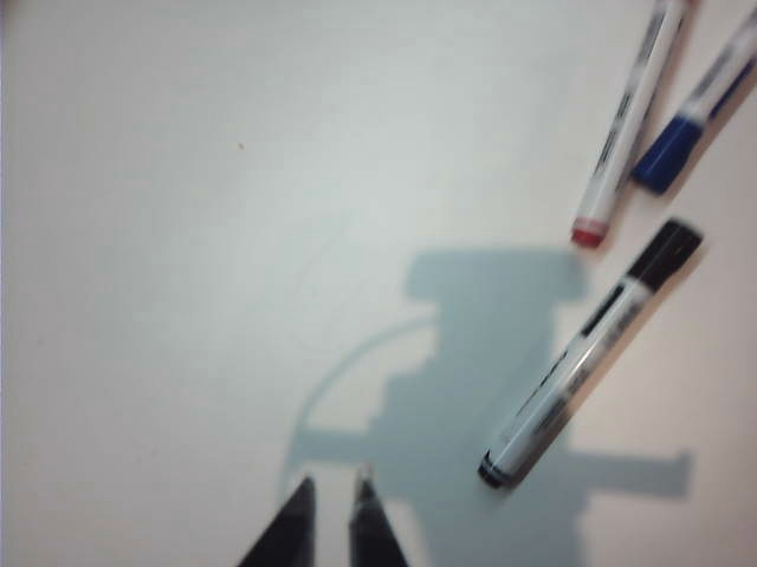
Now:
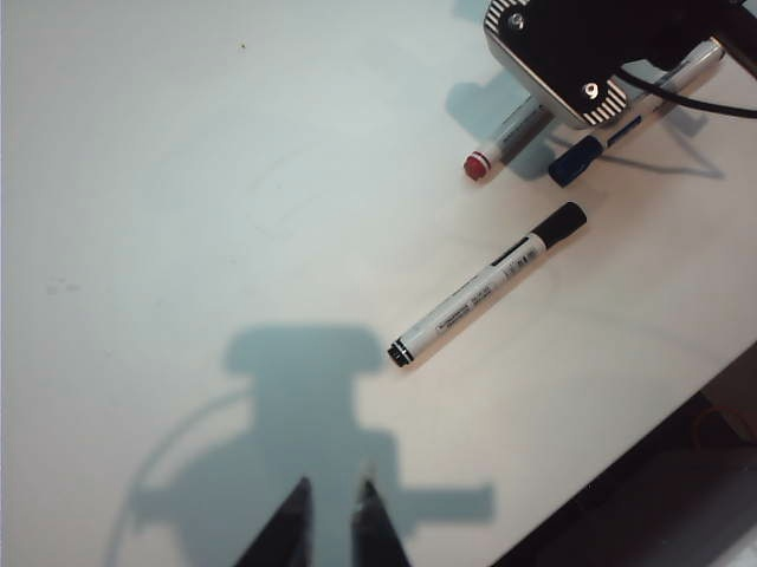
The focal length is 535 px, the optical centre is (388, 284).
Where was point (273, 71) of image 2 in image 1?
[273, 165]
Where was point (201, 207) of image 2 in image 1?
[242, 341]
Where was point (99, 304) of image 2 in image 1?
[179, 467]
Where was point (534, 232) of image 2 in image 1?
[631, 273]
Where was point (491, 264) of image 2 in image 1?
[581, 332]
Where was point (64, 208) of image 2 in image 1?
[125, 375]
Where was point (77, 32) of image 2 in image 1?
[89, 190]
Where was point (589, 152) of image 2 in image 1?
[682, 143]
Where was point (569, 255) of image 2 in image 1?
[691, 290]
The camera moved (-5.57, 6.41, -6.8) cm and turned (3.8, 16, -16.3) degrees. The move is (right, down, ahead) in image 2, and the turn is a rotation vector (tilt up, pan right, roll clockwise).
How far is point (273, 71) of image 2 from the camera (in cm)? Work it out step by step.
In image 1: (273, 165)
Lens distortion: small
With the camera's turn undone = (273, 165) rotated by (-3.8, -16, 16.3) degrees = (146, 140)
Parallax in x = 146 − 273 = -127 px
Pixels from centre = 146 − 388 = -242 px
Depth = (focal length × move right − pixels from centre × move ahead) ÷ parallax = (535 × (-5.57) − (-242) × (-6.8)) ÷ (-127) = (-2979.95 − 1645.6) ÷ (-127) = -4625.55 ÷ (-127) = 36.4 cm
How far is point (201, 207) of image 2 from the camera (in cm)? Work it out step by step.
In image 1: (242, 341)
Lens distortion: small
With the camera's turn undone = (242, 341) rotated by (-3.8, -16, 16.3) degrees = (46, 314)
Parallax in x = 46 − 201 = -155 px
Pixels from centre = 46 − 388 = -342 px
Depth = (focal length × move right − pixels from centre × move ahead) ÷ parallax = (535 × (-5.57) − (-342) × (-6.8)) ÷ (-155) = (-2979.95 − 2325.6) ÷ (-155) = -5305.55 ÷ (-155) = 34.2 cm
